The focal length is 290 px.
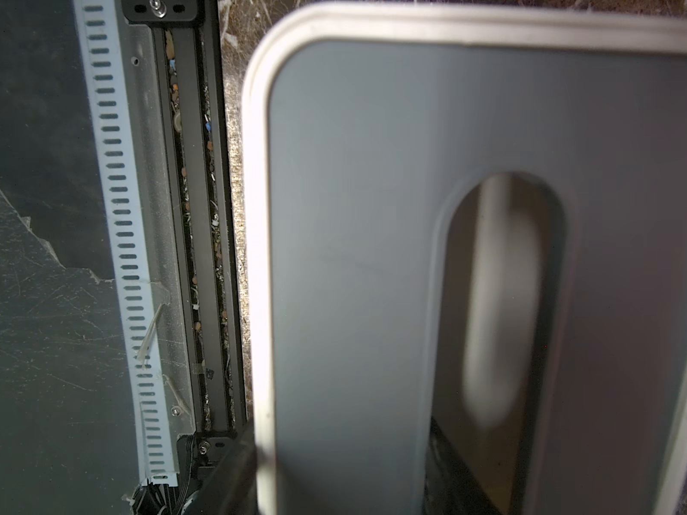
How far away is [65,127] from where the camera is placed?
28.7 centimetres

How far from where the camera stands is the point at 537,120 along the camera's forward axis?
64 millimetres

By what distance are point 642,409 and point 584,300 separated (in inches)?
1.42

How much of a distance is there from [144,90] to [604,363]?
38.4 cm

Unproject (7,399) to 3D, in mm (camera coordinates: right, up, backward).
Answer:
(-398, -157, -328)

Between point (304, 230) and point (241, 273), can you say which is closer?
point (304, 230)

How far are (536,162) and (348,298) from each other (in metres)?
0.051

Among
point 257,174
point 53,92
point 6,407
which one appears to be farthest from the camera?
point 6,407

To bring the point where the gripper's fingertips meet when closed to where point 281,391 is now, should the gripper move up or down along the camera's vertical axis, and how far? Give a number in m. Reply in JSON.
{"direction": "up", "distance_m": 0.021}

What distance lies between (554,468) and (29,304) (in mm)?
470

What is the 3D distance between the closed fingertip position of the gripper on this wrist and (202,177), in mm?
288

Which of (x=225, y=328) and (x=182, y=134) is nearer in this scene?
(x=182, y=134)

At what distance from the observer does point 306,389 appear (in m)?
0.073

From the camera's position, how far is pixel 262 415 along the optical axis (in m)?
0.074

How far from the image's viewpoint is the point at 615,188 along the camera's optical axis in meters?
0.068

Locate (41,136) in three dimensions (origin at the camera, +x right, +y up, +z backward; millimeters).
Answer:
(-304, 114, -287)

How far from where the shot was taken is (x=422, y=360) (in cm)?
7.4

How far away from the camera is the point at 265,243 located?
64 millimetres

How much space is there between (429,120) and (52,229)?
0.405 m

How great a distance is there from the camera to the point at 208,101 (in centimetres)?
29.4

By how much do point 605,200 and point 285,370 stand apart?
0.277ft

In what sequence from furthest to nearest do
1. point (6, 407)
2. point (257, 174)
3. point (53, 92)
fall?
point (6, 407) → point (53, 92) → point (257, 174)

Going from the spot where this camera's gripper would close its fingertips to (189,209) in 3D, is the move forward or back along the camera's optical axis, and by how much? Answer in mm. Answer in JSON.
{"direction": "forward", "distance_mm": 216}

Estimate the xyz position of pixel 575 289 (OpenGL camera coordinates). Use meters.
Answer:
(0.057, -0.007, -0.072)

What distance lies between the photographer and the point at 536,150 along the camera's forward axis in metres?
0.065

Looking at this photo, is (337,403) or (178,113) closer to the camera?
(337,403)

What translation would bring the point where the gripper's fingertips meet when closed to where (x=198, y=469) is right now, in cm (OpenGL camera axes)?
(-17.9, -19.3, -25.4)
